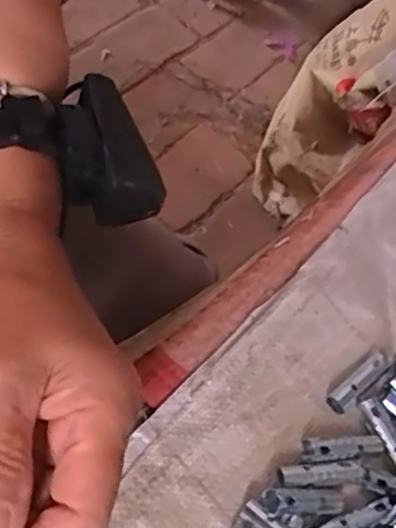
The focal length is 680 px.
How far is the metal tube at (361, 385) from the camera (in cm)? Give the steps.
Edge pixels: (331, 408), (385, 355)
Physical span ~ 3.8 cm
Apparent span = sqrt((385 - 331)**2 + (408 - 355)**2) = 76 px
Distance = focal length * physical span / apparent span = 680 * 3.8 / 76 = 34.0 cm
